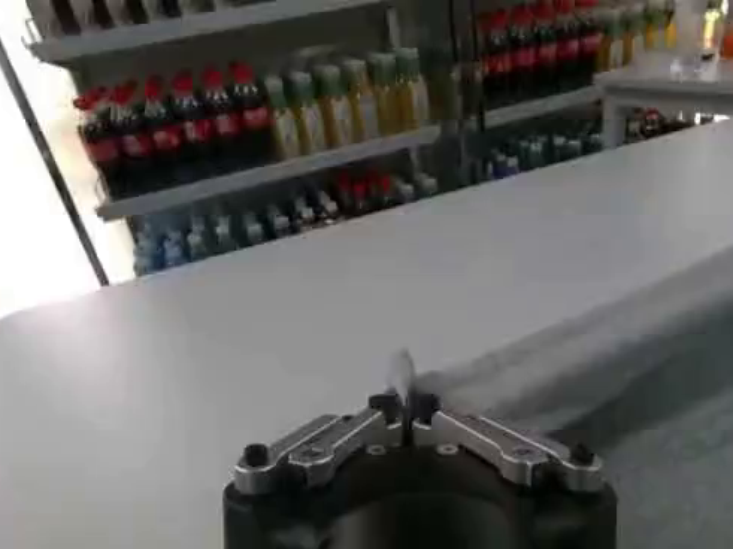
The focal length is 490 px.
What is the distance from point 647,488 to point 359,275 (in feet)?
0.931

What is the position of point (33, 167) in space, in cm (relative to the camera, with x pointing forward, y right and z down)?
(169.6, -114.1, -36.6)

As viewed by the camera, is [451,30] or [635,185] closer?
[635,185]

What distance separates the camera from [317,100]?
4.163 ft

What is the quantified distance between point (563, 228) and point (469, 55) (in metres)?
0.862

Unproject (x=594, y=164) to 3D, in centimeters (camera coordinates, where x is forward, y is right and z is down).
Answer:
(59.9, 28.0, -13.4)

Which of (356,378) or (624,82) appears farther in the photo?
(624,82)

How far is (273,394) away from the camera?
0.309 m

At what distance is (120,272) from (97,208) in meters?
0.765

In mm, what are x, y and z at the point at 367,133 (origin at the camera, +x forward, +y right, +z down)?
(1303, 4, -371)

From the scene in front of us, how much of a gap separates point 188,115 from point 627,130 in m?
1.290

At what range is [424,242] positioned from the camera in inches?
18.97

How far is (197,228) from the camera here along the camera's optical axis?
1321 millimetres

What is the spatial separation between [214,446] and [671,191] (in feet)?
1.578

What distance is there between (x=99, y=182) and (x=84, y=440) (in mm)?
1116

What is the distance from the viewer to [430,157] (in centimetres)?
149.7

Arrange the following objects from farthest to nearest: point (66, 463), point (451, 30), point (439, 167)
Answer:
point (439, 167)
point (451, 30)
point (66, 463)

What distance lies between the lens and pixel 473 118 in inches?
49.58

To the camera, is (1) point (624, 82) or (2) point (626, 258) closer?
(2) point (626, 258)

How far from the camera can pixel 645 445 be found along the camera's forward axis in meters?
0.224

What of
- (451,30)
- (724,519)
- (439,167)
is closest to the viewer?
(724,519)

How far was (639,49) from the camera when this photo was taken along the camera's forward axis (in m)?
1.442

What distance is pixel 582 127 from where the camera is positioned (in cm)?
158.4
